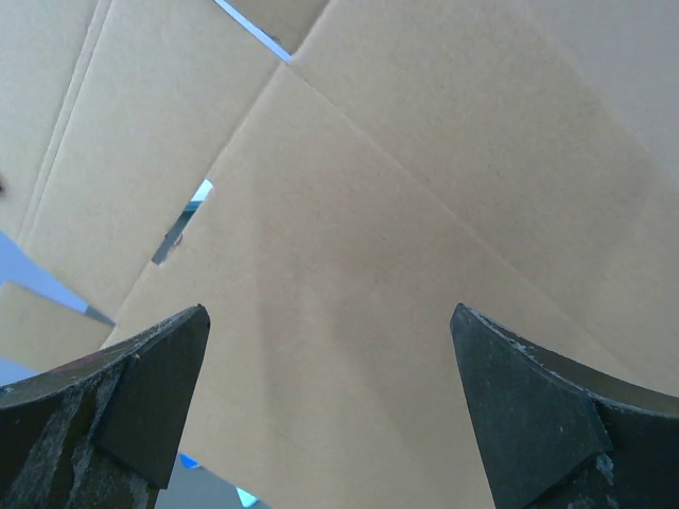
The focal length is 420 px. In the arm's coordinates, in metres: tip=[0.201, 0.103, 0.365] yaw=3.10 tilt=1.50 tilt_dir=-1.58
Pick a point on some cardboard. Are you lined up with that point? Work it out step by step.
Cardboard: at (437, 158)
Where the gripper would land if it went straight down: (395, 384)
Offset right in the picture ≈ 0.048 m
Offset up in the picture ≈ 0.048 m
Picture right, in the arm's axes = (cos(yaw), sin(yaw)) = (cos(3.10), sin(3.10)) = (-0.999, 0.042)
Picture up, in the arm's axes = (-sin(yaw), cos(yaw)) = (-0.042, -0.999)
Move = offset right * picture right + offset up * picture up = 0.048 * (-0.999, 0.042) + 0.048 * (-0.042, -0.999) = (-0.050, -0.046) m
Target = tip + move = (0.201, 0.103) + (-0.050, -0.046) = (0.151, 0.057) m
Distance to move = sqrt((-0.050)^2 + (-0.046)^2) = 0.068 m
Lined up (within 0.02 m)? 0.068 >= 0.02, so no
